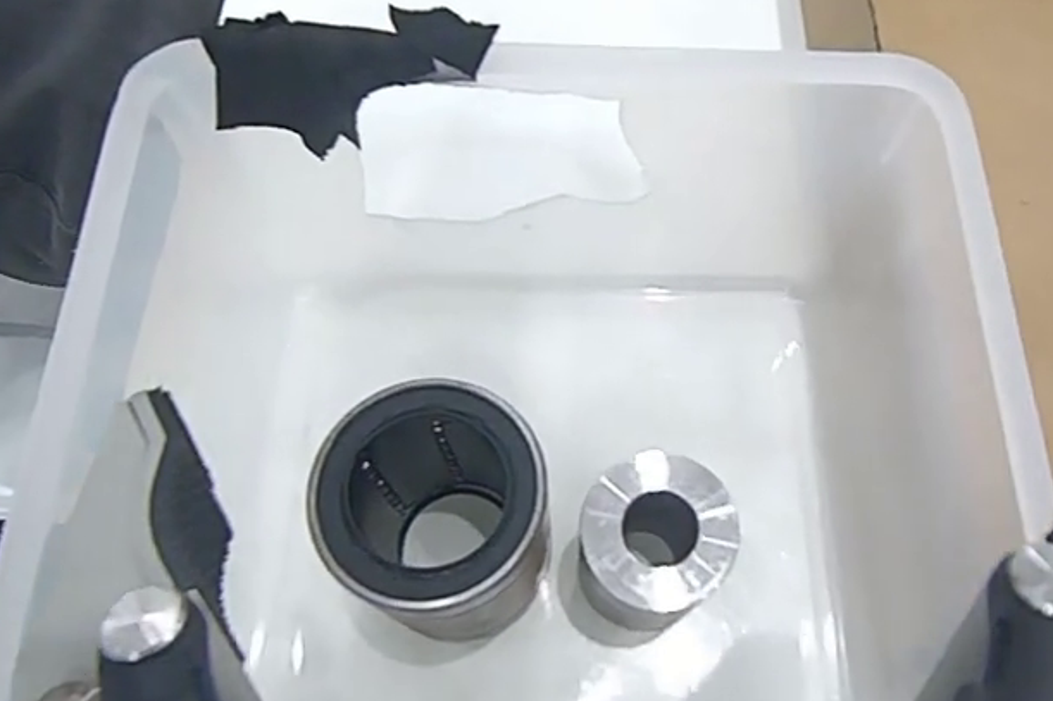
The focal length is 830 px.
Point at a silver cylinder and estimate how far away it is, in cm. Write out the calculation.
Location: (659, 521)
Edge pixels: (581, 582), (726, 491)
Apparent size = sqrt((726 - 581)^2 + (582 - 491)^2) = 171 px
True size ≈ 4.1 cm
Depth = focal length * true size / apparent size = 830 * 4.1 / 171 = 19.9 cm
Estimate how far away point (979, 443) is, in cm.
17.3
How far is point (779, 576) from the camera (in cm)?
24.5
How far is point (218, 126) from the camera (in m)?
0.207
